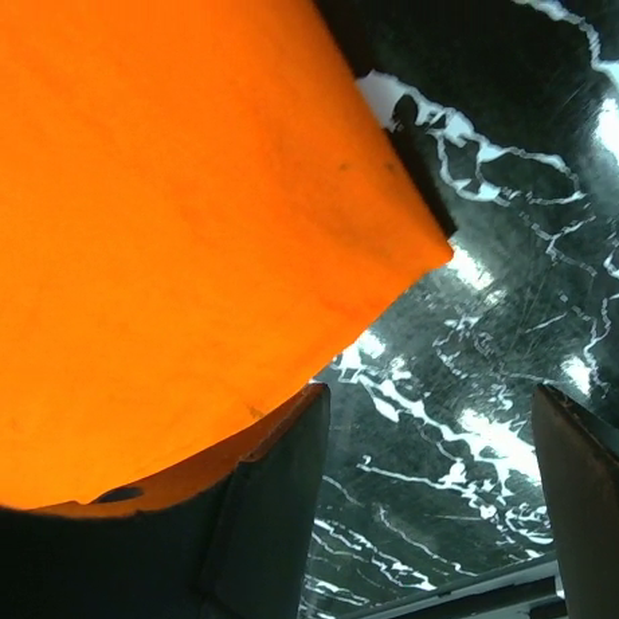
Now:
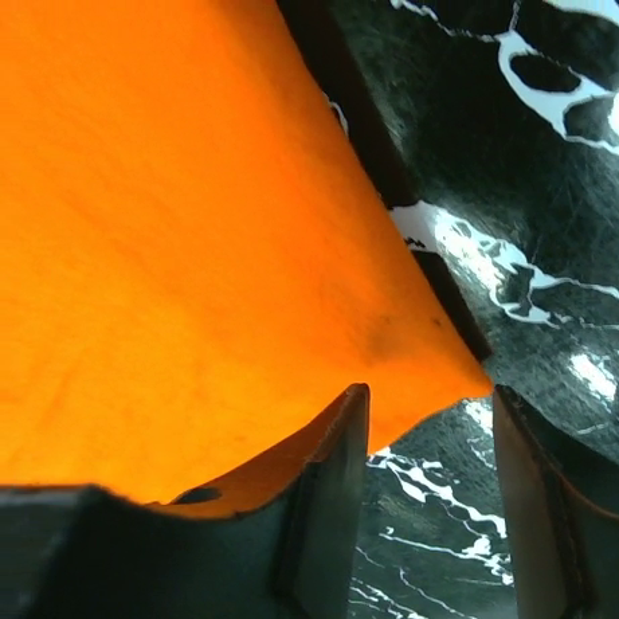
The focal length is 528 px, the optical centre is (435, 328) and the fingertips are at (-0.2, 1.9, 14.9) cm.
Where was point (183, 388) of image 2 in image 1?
[156, 286]
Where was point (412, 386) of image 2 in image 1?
[380, 262]
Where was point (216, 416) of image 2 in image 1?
[191, 318]
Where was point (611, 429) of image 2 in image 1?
[568, 320]
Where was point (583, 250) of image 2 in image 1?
[523, 116]
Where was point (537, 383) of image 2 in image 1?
[494, 270]
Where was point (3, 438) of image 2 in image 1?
out of view
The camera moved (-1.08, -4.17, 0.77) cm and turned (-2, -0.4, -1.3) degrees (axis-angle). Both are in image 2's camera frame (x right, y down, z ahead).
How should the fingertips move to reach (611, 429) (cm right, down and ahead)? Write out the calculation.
Same point in image 1: (568, 320)
Lens distortion: small
With the camera's turn undone = (568, 320) rotated by (2, 0.4, 1.3) degrees = (572, 305)
Disparity in y = 305 − 429 = -124 px
Pixels from centre = 305 − 328 = -23 px
Depth = (focal length × move down − pixels from centre × move ahead) / disparity = (528 × (-4.17) − (-23) × 0.77) / (-124) = (-2201.76 − (-17.71)) / (-124) = -2184.05 / (-124) = 17.6 cm
Right of the camera = (x − centre x) × depth / focal length = (611 − 435) × 17.6 / 528 = 5.9 cm
Down from the camera = (y − centre y) × depth / focal length = (429 − 328) × 17.6 / 528 = 3.4 cm
From the fingertips = (right, down, depth) − fingertips = (5.9, 3.4, 17.6) − (-0.2, 1.9, 14.9) = (6.1, 1.5, 2.7) cm
Is that point where the fingertips would close? no
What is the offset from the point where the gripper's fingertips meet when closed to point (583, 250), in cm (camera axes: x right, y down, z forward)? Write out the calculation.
Same point in image 1: (523, 116)
Lens distortion: small
With the camera's turn undone = (523, 116) rotated by (2, 0.4, 1.3) degrees = (533, 96)
Disparity in y = 96 − 250 = -154 px
Pixels from centre = 96 − 328 = -232 px
Depth = (focal length × move down − pixels from centre × move ahead) / disparity = (528 × (-4.17) − (-232) × 0.77) / (-154) = (-2201.76 − (-178.64)) / (-154) = -2023.12 / (-154) = 13.1 cm
Right of the camera = (x − centre x) × depth / focal length = (583 − 435) × 13.1 / 528 = 3.7 cm
Down from the camera = (y − centre y) × depth / focal length = (250 − 328) × 13.1 / 528 = -1.9 cm
From the fingertips = (right, down, depth) − fingertips = (3.7, -1.9, 13.1) − (-0.2, 1.9, 14.9) = (3.9, -3.8, -1.8) cm
Is that point where the fingertips would close? no
